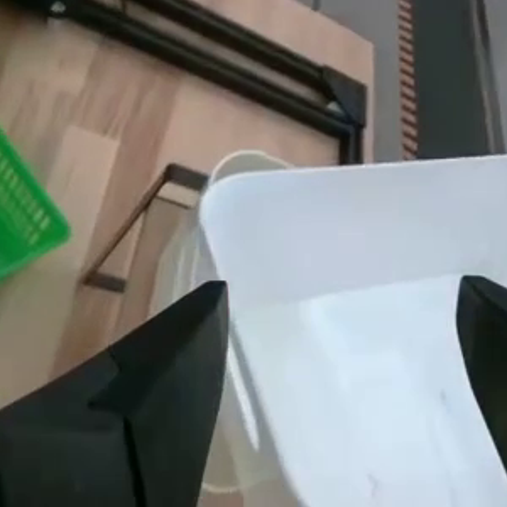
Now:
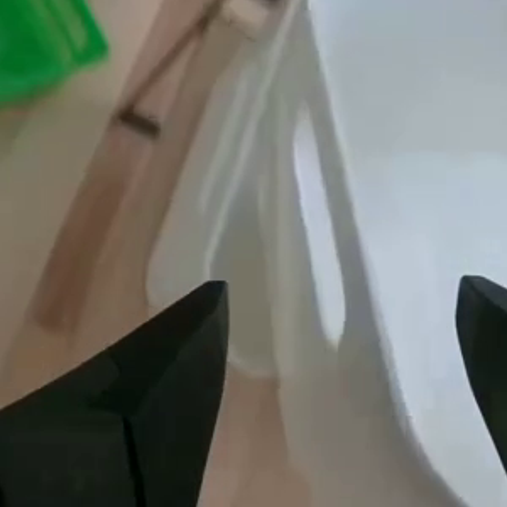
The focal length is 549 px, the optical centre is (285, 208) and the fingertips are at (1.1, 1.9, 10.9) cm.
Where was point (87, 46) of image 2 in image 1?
[50, 230]
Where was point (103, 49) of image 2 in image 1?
[65, 230]
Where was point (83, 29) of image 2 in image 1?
[46, 217]
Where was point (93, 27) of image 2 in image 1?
[54, 214]
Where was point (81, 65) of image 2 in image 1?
[47, 246]
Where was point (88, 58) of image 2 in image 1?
[52, 239]
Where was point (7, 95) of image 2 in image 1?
out of view
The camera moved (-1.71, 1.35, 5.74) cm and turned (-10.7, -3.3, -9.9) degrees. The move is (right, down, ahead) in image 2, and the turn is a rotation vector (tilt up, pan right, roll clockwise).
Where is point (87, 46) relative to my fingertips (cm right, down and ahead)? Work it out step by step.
Same point in image 1: (50, 230)
Lens distortion: small
Without the rotation = (50, 230) rotated by (10.7, 3.3, 9.9) degrees = (91, 90)
Shift in y = 90 - 46 = 44 px
Pixels from centre = 90 - 208 = -118 px
Depth = (focal length * move down - pixels from centre * move ahead) / shift = (549 * 1.35 - (-118) * 5.74) / 44 = (741.15 - (-677.32)) / 44 = 1418.47 / 44 = 32.2 cm
Right of the camera = (x - centre x) * depth / focal length = (87 - 285) * 32.2 / 549 = -11.6 cm
Down from the camera = (y - centre y) * depth / focal length = (46 - 208) * 32.2 / 549 = -9.5 cm
Offset = (right, down, depth) - fingertips = (-11.6, -9.5, 32.2) - (1.1, 1.9, 10.9) = (-12.7, -11.4, 21.3) cm
If I closed now, would that point be between the fingertips? no
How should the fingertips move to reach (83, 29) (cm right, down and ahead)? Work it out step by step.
Same point in image 1: (46, 217)
Lens distortion: small
Without the rotation = (46, 217) rotated by (10.7, 3.3, 9.9) degrees = (89, 76)
Shift in y = 76 - 29 = 47 px
Pixels from centre = 76 - 208 = -132 px
Depth = (focal length * move down - pixels from centre * move ahead) / shift = (549 * 1.35 - (-132) * 5.74) / 47 = (741.15 - (-757.68)) / 47 = 1498.83 / 47 = 31.9 cm
Right of the camera = (x - centre x) * depth / focal length = (83 - 285) * 31.9 / 549 = -11.7 cm
Down from the camera = (y - centre y) * depth / focal length = (29 - 208) * 31.9 / 549 = -10.4 cm
Offset = (right, down, depth) - fingertips = (-11.7, -10.4, 31.9) - (1.1, 1.9, 10.9) = (-12.8, -12.3, 21.0) cm
If I closed now, would that point be between the fingertips? no
